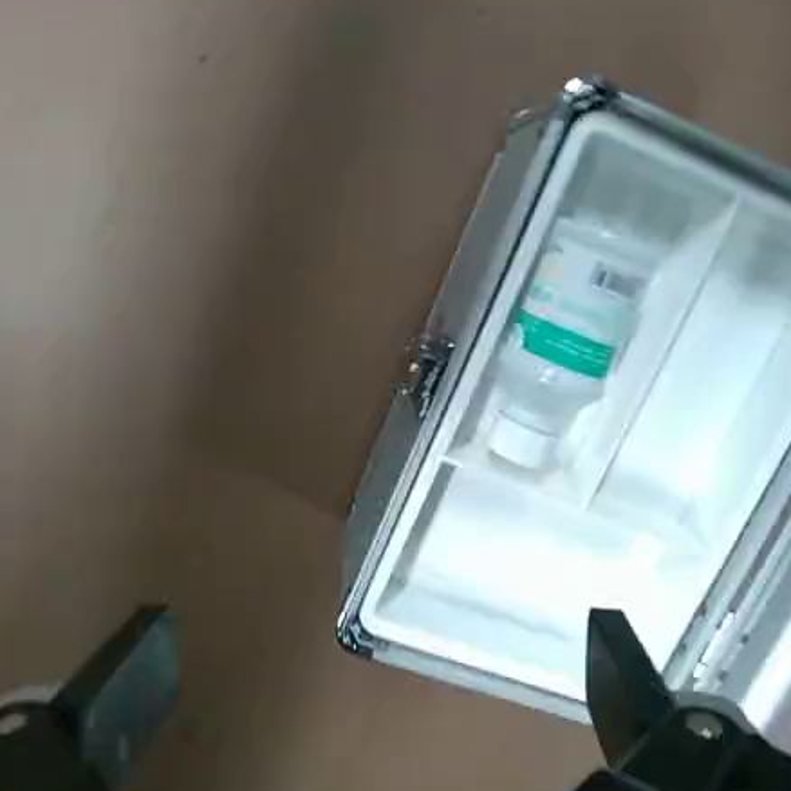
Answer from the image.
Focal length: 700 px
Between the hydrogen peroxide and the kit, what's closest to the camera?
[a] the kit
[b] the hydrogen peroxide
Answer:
b
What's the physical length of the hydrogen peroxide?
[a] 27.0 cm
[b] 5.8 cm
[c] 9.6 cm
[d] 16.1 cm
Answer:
c
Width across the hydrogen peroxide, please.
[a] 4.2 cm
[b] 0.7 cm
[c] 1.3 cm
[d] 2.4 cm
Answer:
a
